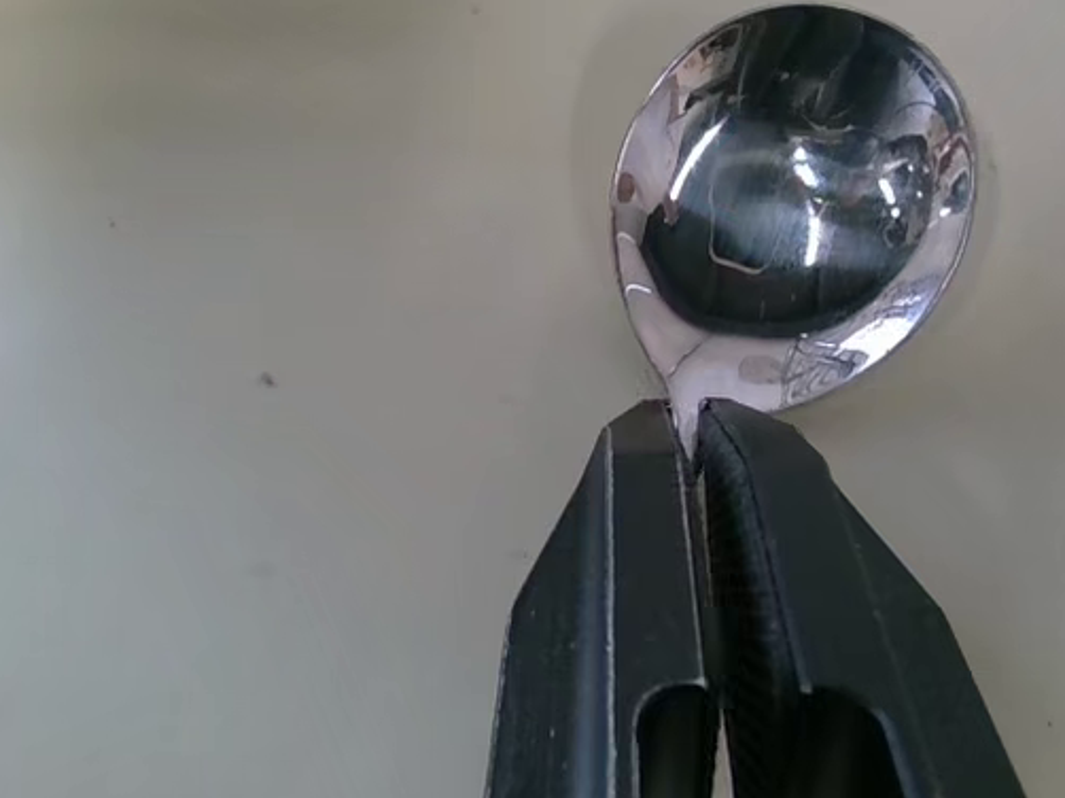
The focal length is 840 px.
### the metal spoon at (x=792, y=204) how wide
around 4.5 cm

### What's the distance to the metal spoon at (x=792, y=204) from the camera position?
around 10.2 cm

